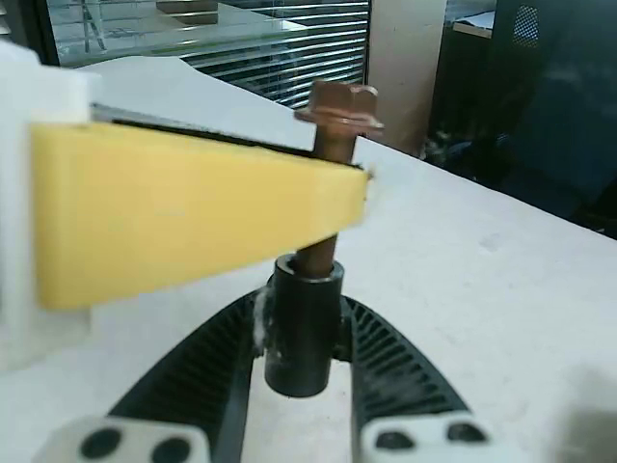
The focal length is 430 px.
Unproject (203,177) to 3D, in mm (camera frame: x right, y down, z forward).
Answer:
(-17, -8, 64)

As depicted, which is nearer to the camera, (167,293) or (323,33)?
(167,293)

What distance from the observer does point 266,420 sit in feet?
0.732

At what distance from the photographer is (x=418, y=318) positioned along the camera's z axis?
29.7 cm

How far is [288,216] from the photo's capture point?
79mm

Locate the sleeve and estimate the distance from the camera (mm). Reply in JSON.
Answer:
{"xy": [302, 338], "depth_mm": 121}

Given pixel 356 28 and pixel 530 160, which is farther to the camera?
pixel 356 28

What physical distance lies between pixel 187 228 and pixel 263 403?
0.190 metres

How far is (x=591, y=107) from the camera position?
429 mm

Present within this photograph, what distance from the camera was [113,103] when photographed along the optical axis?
1.747 feet

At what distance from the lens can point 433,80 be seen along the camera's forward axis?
1.533 m

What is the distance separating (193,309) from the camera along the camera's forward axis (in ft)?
0.909

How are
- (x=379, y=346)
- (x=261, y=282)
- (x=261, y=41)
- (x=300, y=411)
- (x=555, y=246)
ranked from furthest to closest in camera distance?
(x=261, y=41) > (x=555, y=246) > (x=261, y=282) > (x=300, y=411) > (x=379, y=346)

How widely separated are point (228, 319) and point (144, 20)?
806mm

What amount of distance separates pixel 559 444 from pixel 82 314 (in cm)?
25.9

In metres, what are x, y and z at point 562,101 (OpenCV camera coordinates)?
(0.249, -0.133, 0.445)

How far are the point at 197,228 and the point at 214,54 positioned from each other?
2.875 ft

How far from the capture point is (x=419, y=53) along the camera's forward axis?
135.7cm
